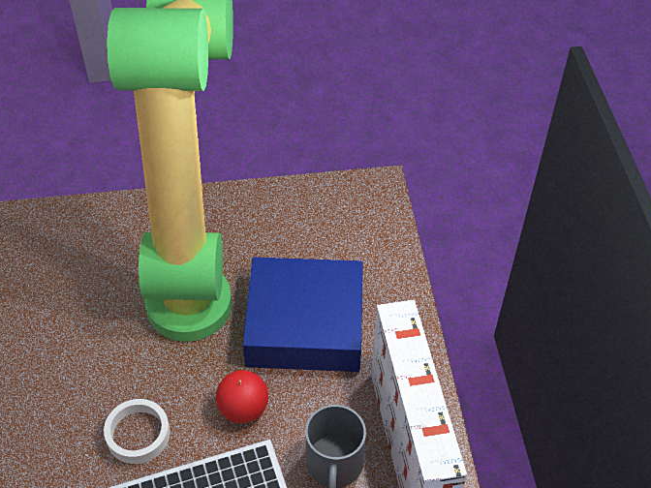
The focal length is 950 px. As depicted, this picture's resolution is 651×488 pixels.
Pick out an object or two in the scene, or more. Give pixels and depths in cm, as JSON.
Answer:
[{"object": "box", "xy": [413, 402], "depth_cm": 123.9}]

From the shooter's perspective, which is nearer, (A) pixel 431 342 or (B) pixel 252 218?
(A) pixel 431 342

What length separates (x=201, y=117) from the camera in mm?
2759

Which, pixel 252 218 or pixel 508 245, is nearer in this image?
pixel 252 218

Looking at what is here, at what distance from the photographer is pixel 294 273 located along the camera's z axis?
1.52 metres

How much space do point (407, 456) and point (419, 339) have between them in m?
0.16

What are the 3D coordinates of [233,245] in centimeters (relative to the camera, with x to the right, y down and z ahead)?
(-15.9, 0.3, 164.1)

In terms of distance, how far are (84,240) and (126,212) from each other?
0.09 metres

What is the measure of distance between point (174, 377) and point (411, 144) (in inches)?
55.02

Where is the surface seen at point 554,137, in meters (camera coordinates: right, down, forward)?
(0.413, -0.191, 1.728)

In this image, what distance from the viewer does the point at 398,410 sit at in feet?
4.20

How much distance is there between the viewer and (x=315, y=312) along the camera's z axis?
147.7 centimetres

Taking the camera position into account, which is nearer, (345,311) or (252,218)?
(345,311)

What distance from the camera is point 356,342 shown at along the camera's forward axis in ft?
4.74

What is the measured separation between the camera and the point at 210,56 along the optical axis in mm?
1406

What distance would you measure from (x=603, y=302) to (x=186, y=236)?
0.69 metres

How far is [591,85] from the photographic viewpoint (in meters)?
1.55

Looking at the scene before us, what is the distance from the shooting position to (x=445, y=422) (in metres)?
1.22
